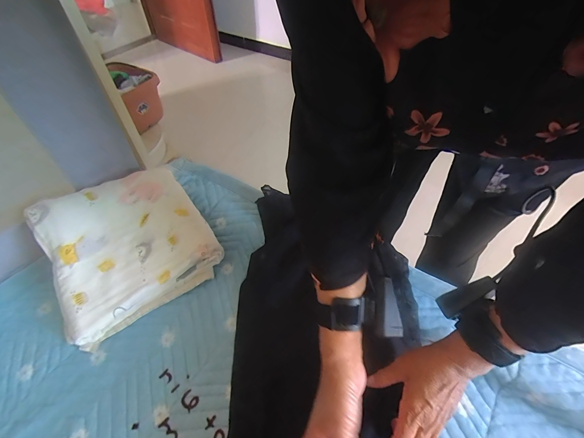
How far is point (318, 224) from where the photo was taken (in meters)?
0.318

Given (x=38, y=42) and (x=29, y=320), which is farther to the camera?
(x=29, y=320)

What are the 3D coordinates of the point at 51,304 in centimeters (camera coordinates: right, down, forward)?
(-41.3, 14.8, 48.2)

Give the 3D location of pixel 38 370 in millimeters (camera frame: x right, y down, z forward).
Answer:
(-389, 232, 429)

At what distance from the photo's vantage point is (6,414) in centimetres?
39.9

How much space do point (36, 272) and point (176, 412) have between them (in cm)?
37.3

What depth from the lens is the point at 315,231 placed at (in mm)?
318

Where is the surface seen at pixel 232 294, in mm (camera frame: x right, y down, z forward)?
(-107, 134, 498)

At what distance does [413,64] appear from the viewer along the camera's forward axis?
0.199 meters

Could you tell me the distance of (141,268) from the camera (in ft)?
1.542

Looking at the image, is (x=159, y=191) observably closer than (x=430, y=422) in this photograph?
No

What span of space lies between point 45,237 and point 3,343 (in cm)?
18.8

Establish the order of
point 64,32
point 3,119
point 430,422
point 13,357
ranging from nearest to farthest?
point 3,119 < point 430,422 < point 64,32 < point 13,357

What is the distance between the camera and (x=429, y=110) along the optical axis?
0.758 ft

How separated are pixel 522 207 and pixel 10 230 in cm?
85.8

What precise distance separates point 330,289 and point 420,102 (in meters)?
0.201

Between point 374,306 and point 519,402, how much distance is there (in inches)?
10.99

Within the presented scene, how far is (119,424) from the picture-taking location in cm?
39.0

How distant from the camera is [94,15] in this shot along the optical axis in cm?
98.5

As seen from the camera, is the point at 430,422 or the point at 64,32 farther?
the point at 64,32

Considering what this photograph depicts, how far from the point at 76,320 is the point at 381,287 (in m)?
0.430

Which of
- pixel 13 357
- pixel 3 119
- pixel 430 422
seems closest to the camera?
pixel 3 119

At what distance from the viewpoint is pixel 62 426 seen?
388 millimetres
